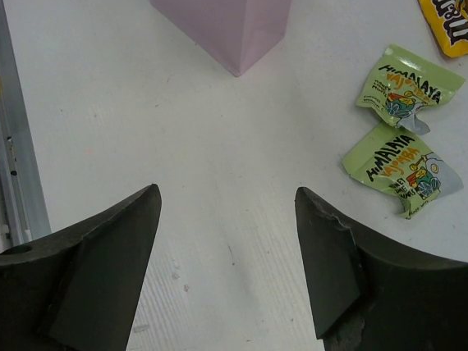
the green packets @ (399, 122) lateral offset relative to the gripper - 171 millimeters right
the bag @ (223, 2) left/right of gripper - left
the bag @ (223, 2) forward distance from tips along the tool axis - 202 millimeters
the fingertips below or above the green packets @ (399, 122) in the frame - below
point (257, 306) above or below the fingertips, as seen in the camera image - below
